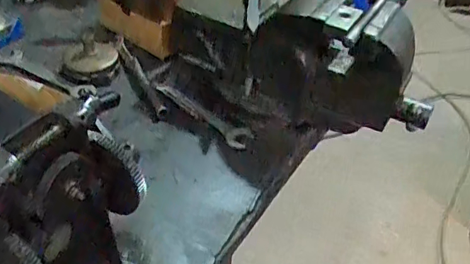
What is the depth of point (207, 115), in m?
0.609
